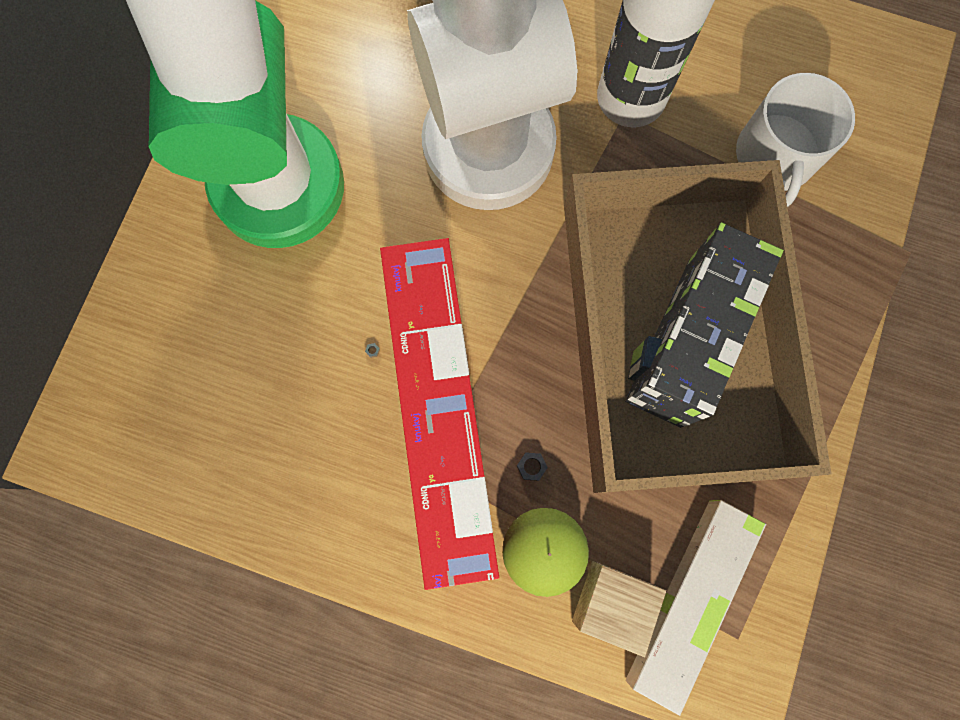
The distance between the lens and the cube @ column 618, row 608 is 64.7 cm.
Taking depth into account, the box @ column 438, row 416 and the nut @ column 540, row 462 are 19.8 cm apart.
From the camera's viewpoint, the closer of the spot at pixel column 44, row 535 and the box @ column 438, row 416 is the box @ column 438, row 416.
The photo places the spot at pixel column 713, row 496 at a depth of 72.4 cm.
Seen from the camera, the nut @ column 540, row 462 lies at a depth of 71.7 cm.
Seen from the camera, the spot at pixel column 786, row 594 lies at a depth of 70.8 cm.
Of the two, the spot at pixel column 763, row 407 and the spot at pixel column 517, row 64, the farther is the spot at pixel column 763, row 407.
